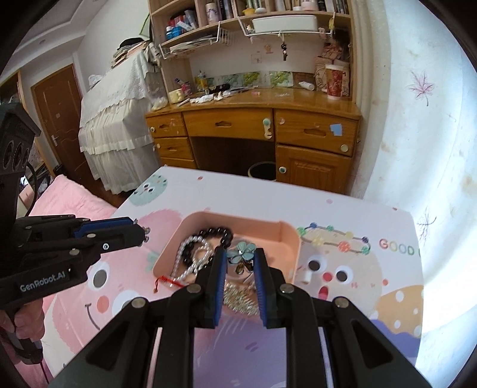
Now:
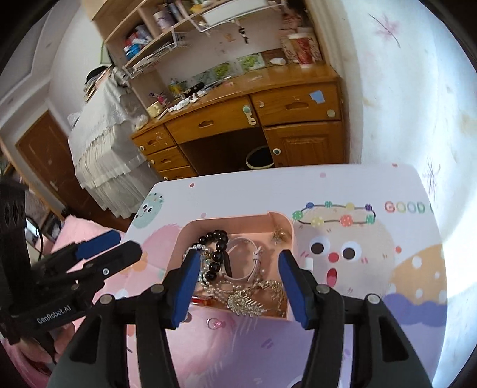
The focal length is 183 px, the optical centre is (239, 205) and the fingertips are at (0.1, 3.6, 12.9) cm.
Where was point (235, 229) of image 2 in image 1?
[240, 229]
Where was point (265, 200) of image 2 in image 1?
[274, 209]
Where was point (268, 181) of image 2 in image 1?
[278, 193]
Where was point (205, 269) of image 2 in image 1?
[201, 262]
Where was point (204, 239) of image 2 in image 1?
[205, 232]
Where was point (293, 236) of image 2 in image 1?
[298, 250]
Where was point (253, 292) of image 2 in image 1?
[247, 293]
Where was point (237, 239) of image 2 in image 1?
[239, 240]
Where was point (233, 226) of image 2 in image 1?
[239, 226]
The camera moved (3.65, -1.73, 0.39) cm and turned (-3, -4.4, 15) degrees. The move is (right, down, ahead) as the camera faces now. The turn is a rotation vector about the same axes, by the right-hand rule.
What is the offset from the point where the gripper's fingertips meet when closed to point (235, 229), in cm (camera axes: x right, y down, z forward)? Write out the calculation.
Same point in image 1: (240, 229)
Lens distortion: small
Corrected for the turn = (240, 229) rotated by (3, 4.4, -15) degrees = (259, 217)
Disparity in x = 259 - 235 = 24 px
Pixels from centre = 259 - 239 = 20 px
Depth = (focal length · move right - pixels from centre · move ahead) / disparity = (183 · 3.65 - 20 · 0.39) / 24 = (667.95 - 7.8) / 24 = 660.15 / 24 = 27.5 cm
Right of the camera = (x - centre x) · depth / focal length = (235 - 239) · 27.5 / 183 = -0.6 cm
Down from the camera = (y - centre y) · depth / focal length = (229 - 205) · 27.5 / 183 = 3.6 cm
From the fingertips = (right, down, depth) - fingertips = (-0.6, 3.6, 27.5) - (0.1, 3.6, 12.9) = (-0.7, 0.0, 14.6) cm
Between the fingers? no
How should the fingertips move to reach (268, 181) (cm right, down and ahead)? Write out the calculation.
Same point in image 1: (278, 193)
Lens distortion: small
Corrected for the turn = (278, 193) rotated by (3, 4.4, -15) degrees = (287, 171)
Disparity in x = 287 - 268 = 19 px
Pixels from centre = 287 - 239 = 48 px
Depth = (focal length · move right - pixels from centre · move ahead) / disparity = (183 · 3.65 - 48 · 0.39) / 19 = (667.95 - 18.72) / 19 = 649.23 / 19 = 34.2 cm
Right of the camera ≈ 5.4 cm
Down from the camera ≈ -4.7 cm
From the fingertips = (right, down, depth) - fingertips = (5.4, -4.7, 34.2) - (0.1, 3.6, 12.9) = (5.3, -8.3, 21.3) cm
Between the fingers? no
